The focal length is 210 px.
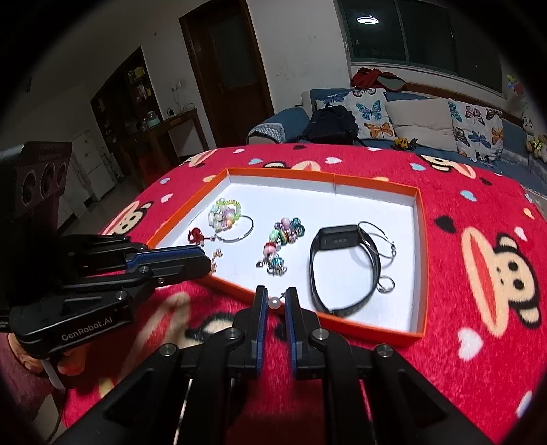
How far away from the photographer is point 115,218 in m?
0.398

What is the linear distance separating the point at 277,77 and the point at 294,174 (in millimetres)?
1941

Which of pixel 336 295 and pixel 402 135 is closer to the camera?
pixel 336 295

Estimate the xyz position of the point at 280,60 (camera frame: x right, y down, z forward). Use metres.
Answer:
(0.053, -1.653, 1.452)

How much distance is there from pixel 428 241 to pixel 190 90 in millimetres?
2767

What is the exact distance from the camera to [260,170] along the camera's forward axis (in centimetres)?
31.5

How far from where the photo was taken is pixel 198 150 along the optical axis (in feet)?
8.436

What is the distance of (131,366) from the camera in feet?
0.469

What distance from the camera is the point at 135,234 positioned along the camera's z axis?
0.322 m

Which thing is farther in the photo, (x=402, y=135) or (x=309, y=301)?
(x=402, y=135)

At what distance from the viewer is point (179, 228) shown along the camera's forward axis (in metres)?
0.276

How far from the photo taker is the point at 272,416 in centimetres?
10.7

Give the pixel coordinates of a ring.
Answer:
[386,284]

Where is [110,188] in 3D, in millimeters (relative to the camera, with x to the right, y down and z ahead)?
(-3375, -996, 3272)

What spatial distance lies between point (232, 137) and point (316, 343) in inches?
106.32

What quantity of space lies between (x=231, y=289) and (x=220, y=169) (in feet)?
1.125

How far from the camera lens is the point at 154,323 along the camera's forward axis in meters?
0.180

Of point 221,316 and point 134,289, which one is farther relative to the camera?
point 221,316
